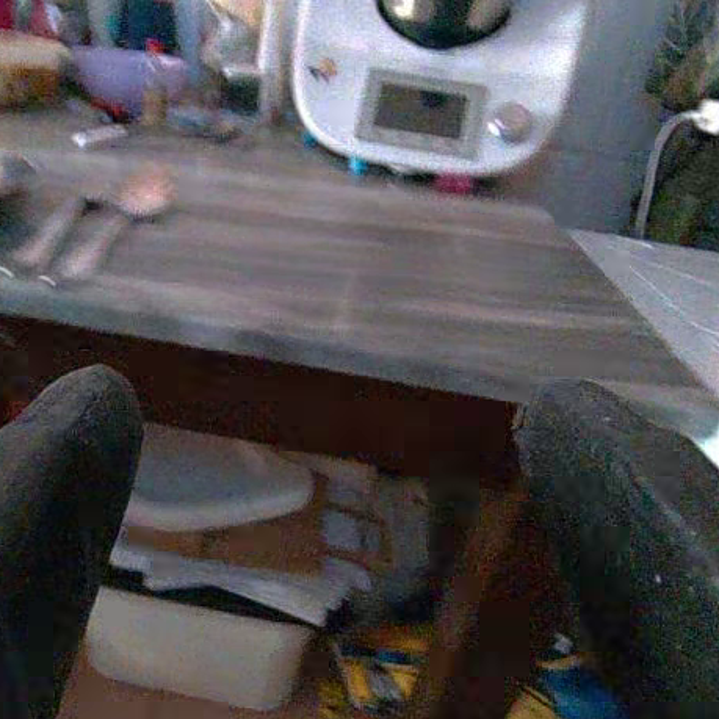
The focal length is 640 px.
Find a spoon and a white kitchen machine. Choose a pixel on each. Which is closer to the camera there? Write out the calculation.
Spoon: pixel (144, 196), depth ≈ 49.9 cm
White kitchen machine: pixel (455, 86), depth ≈ 66.8 cm
Depths: 49.9 < 66.8
Answer: spoon
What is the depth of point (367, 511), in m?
0.89
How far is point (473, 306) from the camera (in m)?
0.40
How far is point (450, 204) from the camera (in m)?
0.69
